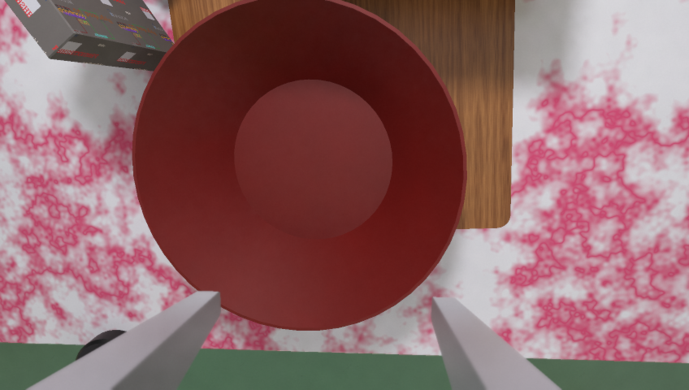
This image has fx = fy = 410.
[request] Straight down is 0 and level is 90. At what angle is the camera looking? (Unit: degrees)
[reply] 15
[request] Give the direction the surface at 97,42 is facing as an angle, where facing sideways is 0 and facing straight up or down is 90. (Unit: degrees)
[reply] 1
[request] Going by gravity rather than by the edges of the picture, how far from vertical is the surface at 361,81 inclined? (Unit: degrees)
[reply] 35
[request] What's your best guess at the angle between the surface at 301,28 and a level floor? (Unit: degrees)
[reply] 56
